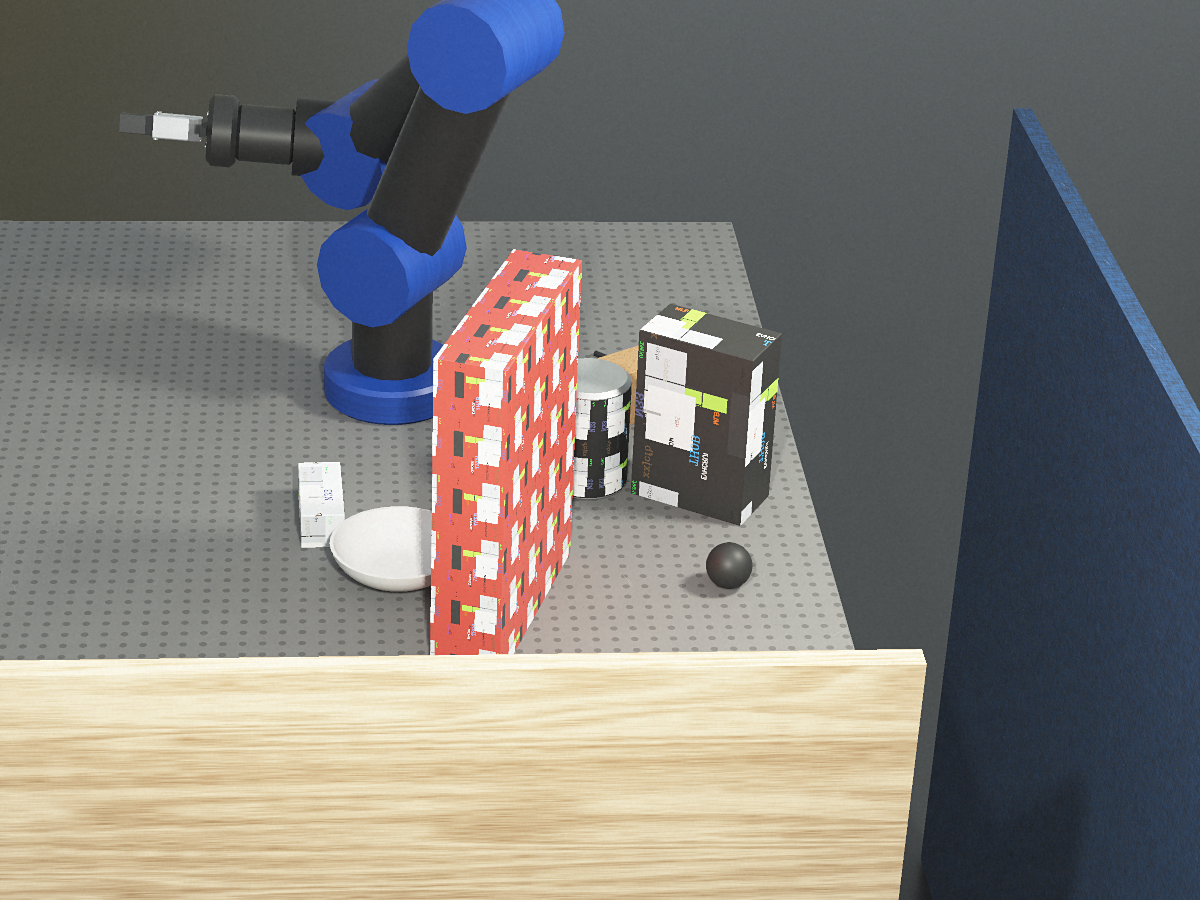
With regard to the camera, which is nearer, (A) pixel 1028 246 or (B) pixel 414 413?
(B) pixel 414 413

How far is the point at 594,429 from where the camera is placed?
2432mm

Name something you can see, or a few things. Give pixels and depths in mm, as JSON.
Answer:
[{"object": "box", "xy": [504, 455], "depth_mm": 2119}]

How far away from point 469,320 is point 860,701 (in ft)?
1.393

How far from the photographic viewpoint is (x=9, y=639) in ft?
7.365

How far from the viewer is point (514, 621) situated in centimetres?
223.9

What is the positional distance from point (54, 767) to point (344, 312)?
65.0 centimetres

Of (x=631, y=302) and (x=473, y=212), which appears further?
(x=473, y=212)

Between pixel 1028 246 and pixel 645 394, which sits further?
pixel 1028 246

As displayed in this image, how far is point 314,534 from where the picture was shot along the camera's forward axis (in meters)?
2.378

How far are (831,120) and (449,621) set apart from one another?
3484 mm

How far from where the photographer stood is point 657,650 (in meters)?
2.269

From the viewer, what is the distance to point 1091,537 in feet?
8.757

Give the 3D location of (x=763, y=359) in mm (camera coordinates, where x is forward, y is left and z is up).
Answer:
(2384, -142, 78)

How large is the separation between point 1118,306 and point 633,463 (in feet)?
1.600

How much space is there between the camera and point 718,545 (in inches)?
92.39

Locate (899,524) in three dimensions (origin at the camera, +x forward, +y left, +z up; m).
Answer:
(4.189, -0.456, -0.113)

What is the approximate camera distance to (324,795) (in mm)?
2064
